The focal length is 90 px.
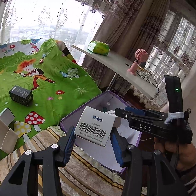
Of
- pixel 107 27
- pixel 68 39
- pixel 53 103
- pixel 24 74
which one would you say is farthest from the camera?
pixel 107 27

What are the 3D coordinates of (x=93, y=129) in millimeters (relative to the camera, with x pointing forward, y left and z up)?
(97, 5, -35)

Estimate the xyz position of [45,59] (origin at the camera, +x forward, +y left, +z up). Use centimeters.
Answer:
(39.1, 26.5, 20.5)

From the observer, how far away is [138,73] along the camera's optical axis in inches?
26.18

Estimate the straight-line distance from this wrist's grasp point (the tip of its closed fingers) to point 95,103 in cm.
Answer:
28.8

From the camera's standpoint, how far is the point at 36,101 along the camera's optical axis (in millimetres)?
267

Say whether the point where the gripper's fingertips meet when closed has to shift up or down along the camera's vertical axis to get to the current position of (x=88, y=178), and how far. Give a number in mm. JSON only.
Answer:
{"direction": "down", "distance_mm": 87}

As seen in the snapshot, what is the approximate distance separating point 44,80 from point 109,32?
31.92 inches

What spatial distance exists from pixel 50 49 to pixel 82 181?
1.870 ft

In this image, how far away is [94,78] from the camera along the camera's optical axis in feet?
4.111

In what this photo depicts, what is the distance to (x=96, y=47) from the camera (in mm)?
568

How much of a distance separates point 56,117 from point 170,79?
29.3 centimetres

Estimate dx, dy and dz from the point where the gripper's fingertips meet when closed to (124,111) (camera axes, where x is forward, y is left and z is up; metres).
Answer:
(0.068, -0.066, 0.014)

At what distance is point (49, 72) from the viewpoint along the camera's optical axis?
39.0 cm

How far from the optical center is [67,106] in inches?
11.77

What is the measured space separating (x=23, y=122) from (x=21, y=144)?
0.069m

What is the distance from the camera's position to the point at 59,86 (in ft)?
1.203

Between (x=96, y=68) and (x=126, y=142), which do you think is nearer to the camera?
(x=126, y=142)

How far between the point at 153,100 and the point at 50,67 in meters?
1.568

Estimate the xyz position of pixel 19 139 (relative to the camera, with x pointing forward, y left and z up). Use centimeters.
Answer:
(15.8, 20.2, -10.4)

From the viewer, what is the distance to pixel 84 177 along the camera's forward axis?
10.9cm

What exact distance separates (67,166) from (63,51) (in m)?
0.487

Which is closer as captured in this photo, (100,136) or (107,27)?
(100,136)

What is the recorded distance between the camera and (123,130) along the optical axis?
0.461 metres

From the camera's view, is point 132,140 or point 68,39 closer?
point 132,140

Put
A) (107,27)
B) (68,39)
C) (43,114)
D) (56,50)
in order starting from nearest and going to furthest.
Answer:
1. (43,114)
2. (56,50)
3. (68,39)
4. (107,27)

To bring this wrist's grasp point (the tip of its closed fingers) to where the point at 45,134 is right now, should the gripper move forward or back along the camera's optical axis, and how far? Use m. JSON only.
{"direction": "forward", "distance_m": 0.041}
